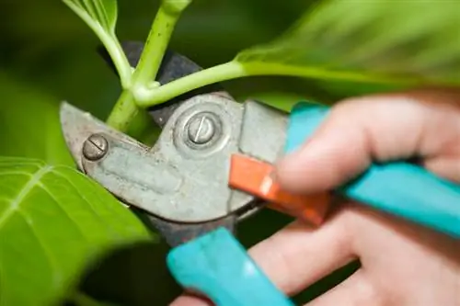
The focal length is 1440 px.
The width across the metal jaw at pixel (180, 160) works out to 42 millimetres.
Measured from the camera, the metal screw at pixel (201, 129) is 460 millimetres away.
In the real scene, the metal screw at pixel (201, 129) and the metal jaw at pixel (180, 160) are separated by 12 millimetres, point to point.
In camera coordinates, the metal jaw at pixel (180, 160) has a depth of 461 millimetres.
